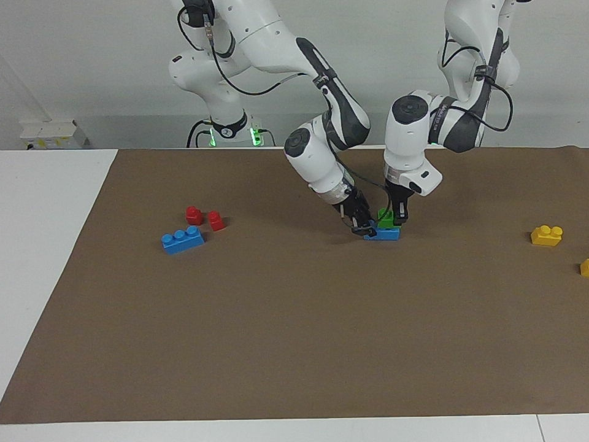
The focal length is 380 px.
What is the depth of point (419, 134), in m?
0.71
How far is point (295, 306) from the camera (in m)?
0.92
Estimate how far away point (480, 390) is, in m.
0.82
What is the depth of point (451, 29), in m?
0.79
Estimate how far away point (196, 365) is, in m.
0.84
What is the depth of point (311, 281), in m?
0.96
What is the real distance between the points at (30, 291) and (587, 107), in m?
2.38
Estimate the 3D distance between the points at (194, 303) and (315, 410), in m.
0.39
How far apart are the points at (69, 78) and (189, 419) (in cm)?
165.6
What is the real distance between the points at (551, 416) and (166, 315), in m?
0.89
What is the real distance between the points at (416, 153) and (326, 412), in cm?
56.5
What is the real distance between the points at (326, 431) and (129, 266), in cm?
64.4
